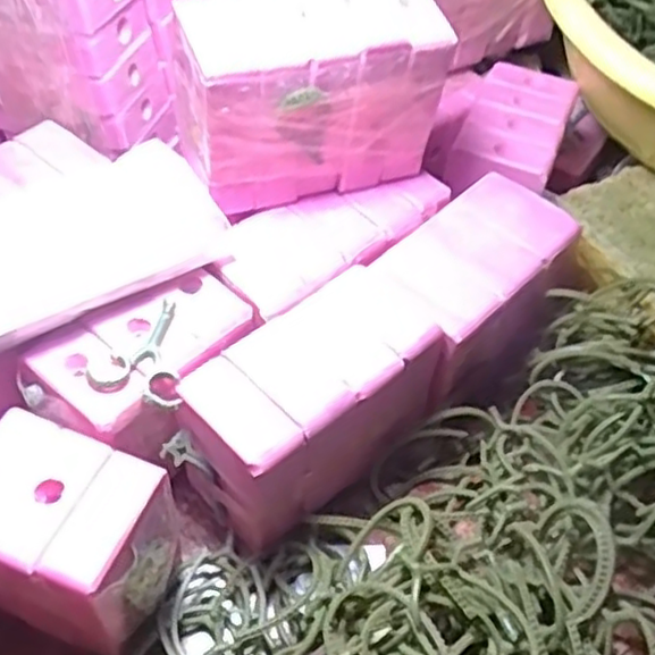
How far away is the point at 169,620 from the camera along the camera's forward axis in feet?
0.876

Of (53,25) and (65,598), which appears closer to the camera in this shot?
(65,598)

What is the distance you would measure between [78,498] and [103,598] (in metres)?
0.030

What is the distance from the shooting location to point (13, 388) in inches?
10.21

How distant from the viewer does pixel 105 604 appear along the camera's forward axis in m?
0.229

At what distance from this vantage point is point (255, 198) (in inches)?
11.97

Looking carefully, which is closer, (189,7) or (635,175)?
(189,7)

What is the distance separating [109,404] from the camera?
0.825 ft

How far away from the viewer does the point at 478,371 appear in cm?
31.5

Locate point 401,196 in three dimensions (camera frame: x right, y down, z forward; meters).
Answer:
(0.030, -0.054, 0.322)

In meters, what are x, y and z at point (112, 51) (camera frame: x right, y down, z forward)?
(-0.089, -0.114, 0.321)

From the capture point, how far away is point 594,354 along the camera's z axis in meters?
0.315

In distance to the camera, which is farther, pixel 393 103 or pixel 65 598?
pixel 393 103

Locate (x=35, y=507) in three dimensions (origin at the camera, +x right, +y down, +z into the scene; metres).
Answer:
(-0.086, 0.053, 0.228)

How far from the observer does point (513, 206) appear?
1.076ft

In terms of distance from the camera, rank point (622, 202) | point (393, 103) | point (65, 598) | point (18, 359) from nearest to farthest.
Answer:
point (65, 598) → point (18, 359) → point (393, 103) → point (622, 202)

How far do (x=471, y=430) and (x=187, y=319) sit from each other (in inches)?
4.79

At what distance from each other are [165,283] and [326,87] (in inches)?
3.51

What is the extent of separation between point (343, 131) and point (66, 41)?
11.9 cm

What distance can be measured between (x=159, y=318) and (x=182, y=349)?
0.015 metres

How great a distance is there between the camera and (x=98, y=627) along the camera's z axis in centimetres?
23.8

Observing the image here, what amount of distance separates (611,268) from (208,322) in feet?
0.586

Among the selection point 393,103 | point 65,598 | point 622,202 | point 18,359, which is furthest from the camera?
point 622,202
